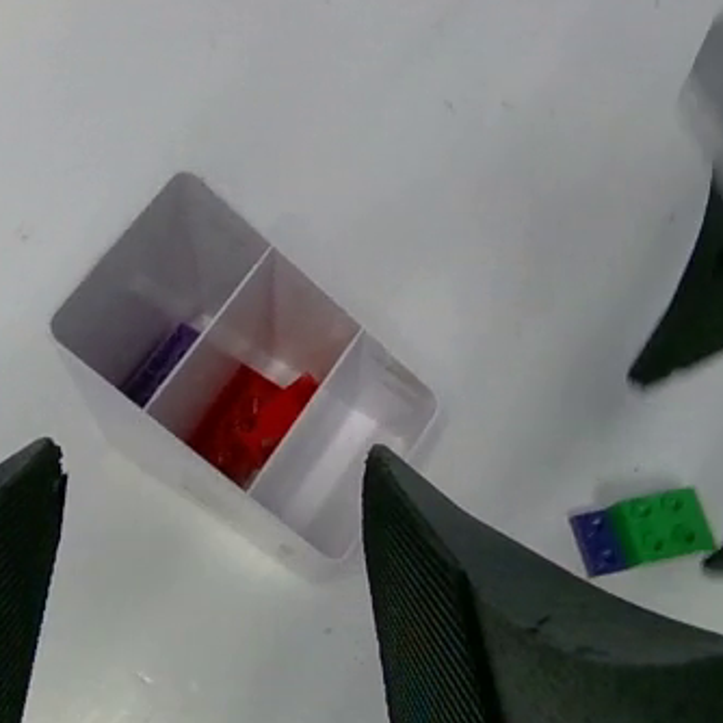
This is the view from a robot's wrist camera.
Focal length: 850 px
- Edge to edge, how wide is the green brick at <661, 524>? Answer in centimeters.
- About 3.1 cm, judging by the image.
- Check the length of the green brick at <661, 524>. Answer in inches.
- 1.7 in.
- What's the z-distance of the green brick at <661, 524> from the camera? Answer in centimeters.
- Estimated at 40.7 cm.
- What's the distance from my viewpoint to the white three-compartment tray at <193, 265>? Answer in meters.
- That's 0.425 m.
